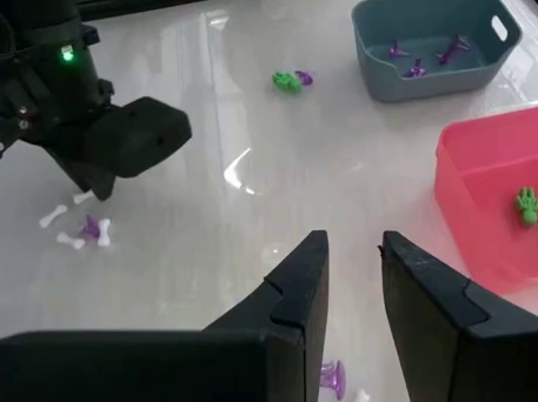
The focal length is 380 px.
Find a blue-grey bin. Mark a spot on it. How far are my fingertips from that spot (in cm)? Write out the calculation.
Where the fingertips would meet: pixel (363, 252), depth ~ 10.9 cm
Blue-grey bin: pixel (418, 19), depth ~ 41.4 cm
Ahead = object depth - fingertip depth = 41.4 - 10.9 = 30.5 cm
Right of the fingertips ~ 9.0 cm
Down from the fingertips ~ -20.1 cm
Distance = sqrt(ahead**2 + right**2 + down**2) = sqrt(30.5**2 + 9.0**2 + (-20.1)**2) = 37.6 cm
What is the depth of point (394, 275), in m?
0.091
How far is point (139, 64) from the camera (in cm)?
44.6
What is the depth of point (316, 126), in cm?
38.5
